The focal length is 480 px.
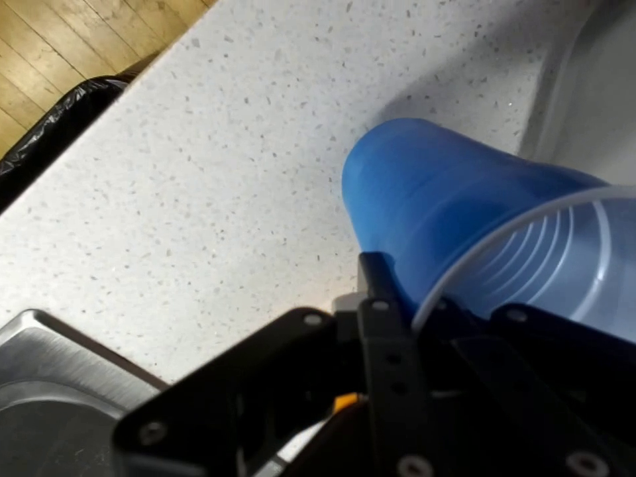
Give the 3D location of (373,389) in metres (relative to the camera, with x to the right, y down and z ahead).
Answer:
(0.010, 0.028, 0.089)

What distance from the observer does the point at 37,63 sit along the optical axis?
0.985m

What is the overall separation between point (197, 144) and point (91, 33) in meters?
0.927

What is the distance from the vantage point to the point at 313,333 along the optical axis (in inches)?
4.56

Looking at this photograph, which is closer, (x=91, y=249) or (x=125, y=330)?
(x=91, y=249)

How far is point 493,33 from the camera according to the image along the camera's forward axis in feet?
0.790

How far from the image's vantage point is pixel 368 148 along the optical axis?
0.732 feet

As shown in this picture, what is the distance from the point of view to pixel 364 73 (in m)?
0.238

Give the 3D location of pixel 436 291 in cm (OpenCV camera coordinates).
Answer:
(3.0, 1.4, 12.6)

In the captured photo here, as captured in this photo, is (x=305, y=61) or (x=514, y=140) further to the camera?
(x=514, y=140)

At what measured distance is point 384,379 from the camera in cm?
9.2

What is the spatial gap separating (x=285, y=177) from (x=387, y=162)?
77 mm

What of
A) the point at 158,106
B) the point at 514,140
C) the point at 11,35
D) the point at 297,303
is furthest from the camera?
the point at 11,35

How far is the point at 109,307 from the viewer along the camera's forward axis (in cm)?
27.6

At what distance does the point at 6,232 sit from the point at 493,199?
236mm

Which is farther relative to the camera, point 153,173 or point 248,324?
point 248,324

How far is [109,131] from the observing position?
0.749ft

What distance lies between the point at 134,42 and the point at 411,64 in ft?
3.073

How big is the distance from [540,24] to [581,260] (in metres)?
0.129

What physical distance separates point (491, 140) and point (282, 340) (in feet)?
0.665

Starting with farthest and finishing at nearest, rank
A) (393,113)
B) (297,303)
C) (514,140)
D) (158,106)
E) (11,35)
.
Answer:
(11,35), (297,303), (514,140), (393,113), (158,106)

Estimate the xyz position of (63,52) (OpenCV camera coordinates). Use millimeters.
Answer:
(-533, -391, 985)

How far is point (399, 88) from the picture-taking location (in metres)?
0.245
